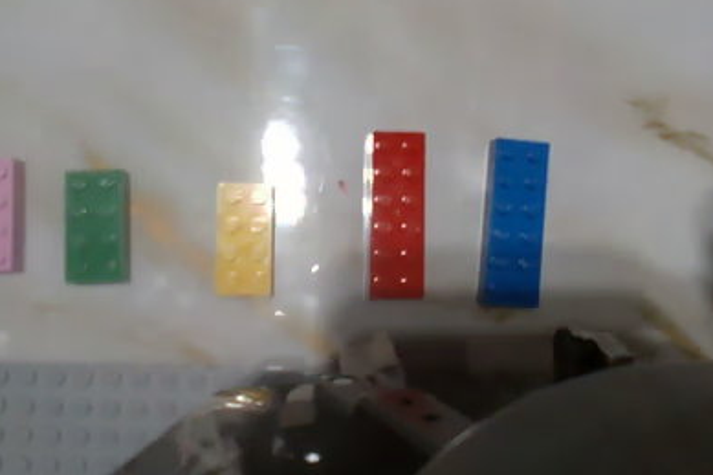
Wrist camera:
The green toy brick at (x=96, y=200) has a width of 0.017 m.
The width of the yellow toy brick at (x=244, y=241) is 0.016 m.
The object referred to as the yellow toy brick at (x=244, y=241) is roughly 0.032 m long.
